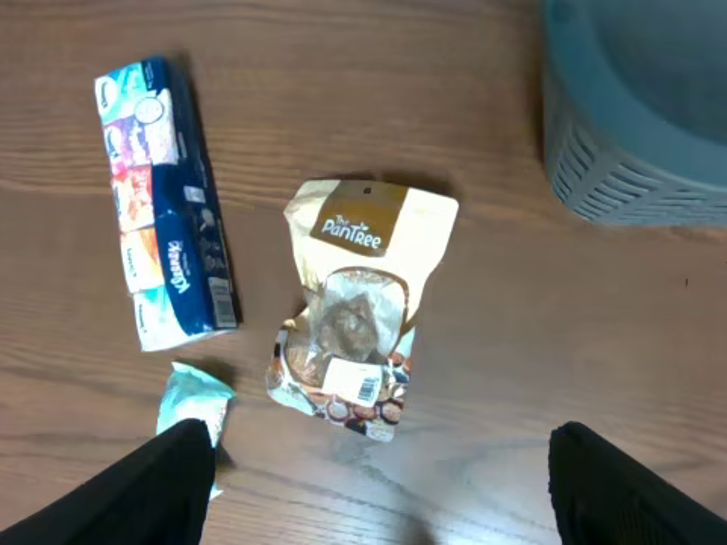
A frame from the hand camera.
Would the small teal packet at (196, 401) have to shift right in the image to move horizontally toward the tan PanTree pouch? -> yes
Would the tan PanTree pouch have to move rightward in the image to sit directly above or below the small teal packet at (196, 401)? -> no
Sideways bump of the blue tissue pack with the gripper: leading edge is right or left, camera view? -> left
